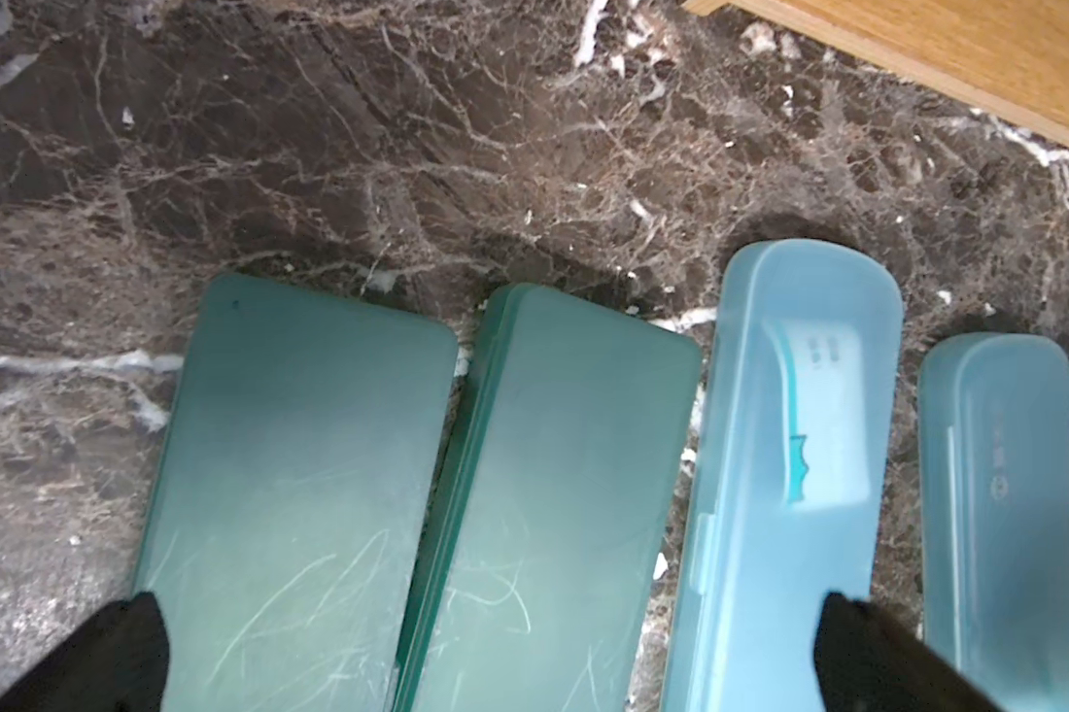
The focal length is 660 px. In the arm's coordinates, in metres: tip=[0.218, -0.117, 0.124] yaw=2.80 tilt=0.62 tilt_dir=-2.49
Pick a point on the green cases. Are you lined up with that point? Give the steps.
Green cases: at (293, 532)
Spot straight below the gripper: (387, 476)
Gap right in the image ≈ -0.023 m
Gap up in the image ≈ -0.012 m
Image right, in the arm's axes = (cos(yaw), sin(yaw)) = (cos(2.80), sin(2.80)) = (-0.942, 0.335)
Image up, in the arm's axes = (-sin(yaw), cos(yaw)) = (-0.335, -0.942)
Move = gap right × image right + gap up × image up = -0.023 × (-0.942, 0.335) + (-0.012) × (-0.335, -0.942) = (0.026, 0.004) m
Target = tip + move = (0.218, -0.117) + (0.026, 0.004) = (0.244, -0.113) m
Length of the move = √(0.026² + 0.004²) = 0.026 m
Lined up (within 0.02 m)? 0.026 ≥ 0.02, so no
